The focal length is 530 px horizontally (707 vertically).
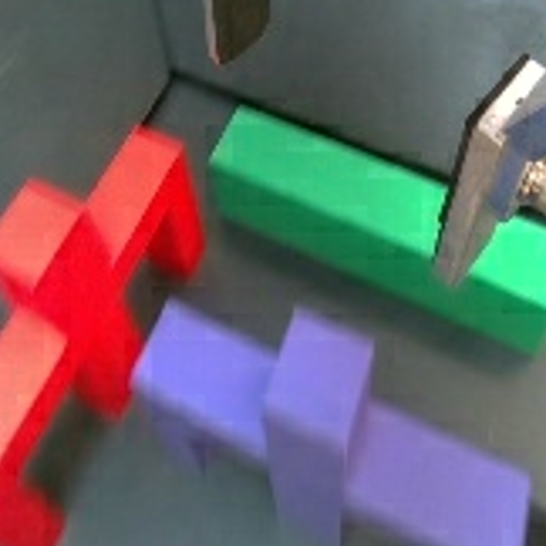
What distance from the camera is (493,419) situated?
0.268 m

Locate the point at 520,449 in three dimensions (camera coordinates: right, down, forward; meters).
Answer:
(0.125, 0.067, 0.261)

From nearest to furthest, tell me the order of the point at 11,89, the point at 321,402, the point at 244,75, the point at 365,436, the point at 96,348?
1. the point at 321,402
2. the point at 365,436
3. the point at 96,348
4. the point at 11,89
5. the point at 244,75

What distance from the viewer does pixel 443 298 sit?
11.33 inches

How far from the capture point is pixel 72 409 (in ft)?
0.957

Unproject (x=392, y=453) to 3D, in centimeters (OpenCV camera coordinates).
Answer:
(4.5, 5.1, 19.9)

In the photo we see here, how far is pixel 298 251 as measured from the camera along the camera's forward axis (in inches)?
12.76

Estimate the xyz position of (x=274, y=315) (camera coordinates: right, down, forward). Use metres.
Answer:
(0.001, 0.018, 0.306)

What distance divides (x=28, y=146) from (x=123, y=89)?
0.073 metres

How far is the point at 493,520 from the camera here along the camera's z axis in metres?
0.185

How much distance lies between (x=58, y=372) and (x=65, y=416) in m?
0.068

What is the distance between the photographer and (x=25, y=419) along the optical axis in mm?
219

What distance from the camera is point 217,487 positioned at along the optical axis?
0.268m

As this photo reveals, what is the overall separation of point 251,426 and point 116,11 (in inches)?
10.42

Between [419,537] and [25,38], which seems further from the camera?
[25,38]

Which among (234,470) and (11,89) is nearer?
(234,470)

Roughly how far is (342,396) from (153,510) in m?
0.134

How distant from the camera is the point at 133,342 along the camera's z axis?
28.0 cm

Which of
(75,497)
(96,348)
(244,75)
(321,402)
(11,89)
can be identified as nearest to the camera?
(321,402)

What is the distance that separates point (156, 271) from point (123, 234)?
7.4 cm

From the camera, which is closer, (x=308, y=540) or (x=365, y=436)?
(x=365, y=436)

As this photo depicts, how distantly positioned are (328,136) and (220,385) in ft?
0.620

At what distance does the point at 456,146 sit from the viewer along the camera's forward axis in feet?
1.063
